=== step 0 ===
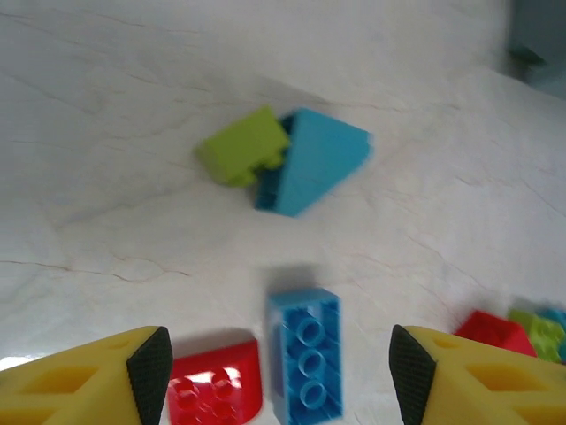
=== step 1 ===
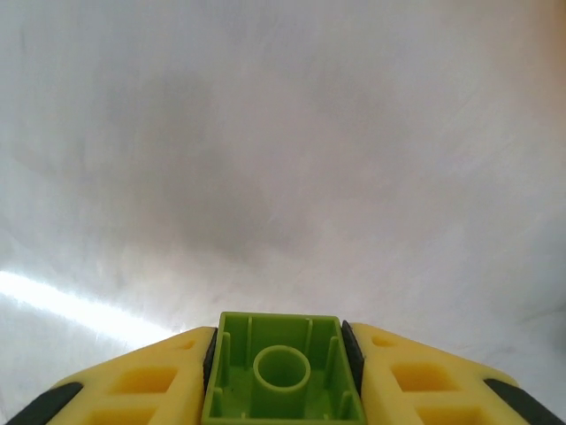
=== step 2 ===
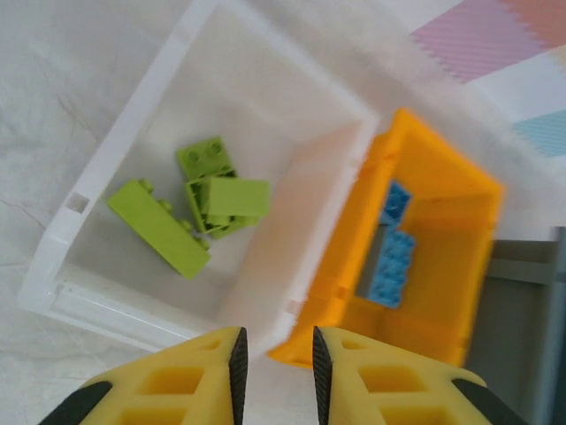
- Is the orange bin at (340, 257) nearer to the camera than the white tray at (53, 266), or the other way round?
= white tray
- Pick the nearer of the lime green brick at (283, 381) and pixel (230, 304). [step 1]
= lime green brick at (283, 381)
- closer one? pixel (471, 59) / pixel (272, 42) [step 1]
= pixel (272, 42)
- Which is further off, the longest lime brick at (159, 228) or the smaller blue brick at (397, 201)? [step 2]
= smaller blue brick
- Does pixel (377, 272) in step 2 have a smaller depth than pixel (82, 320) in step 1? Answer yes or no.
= no
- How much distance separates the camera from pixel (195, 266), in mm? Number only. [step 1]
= 122
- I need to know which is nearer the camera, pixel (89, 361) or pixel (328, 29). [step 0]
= pixel (89, 361)
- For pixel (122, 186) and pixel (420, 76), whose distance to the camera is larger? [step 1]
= pixel (420, 76)
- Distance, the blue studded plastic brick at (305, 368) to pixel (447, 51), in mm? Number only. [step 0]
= 206
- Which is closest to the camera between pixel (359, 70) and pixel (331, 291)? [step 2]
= pixel (331, 291)
